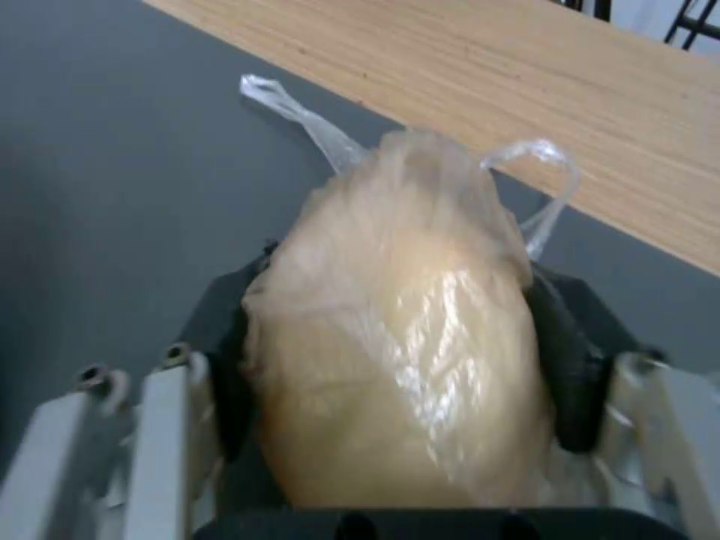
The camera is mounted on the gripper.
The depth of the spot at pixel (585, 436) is 8.9 centimetres.
